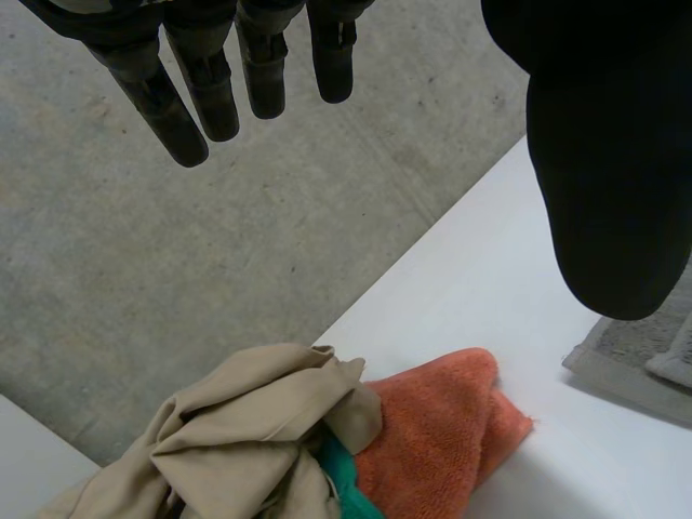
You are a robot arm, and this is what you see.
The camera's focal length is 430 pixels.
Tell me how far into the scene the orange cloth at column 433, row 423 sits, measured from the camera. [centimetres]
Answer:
27.2
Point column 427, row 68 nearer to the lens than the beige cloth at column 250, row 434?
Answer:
no
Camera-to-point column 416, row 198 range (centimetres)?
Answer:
64.9
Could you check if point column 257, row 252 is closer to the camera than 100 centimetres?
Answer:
yes
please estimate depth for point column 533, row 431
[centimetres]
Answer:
25.2
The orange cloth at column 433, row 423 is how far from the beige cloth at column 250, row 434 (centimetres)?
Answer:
11.5
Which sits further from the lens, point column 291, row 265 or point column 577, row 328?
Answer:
point column 291, row 265
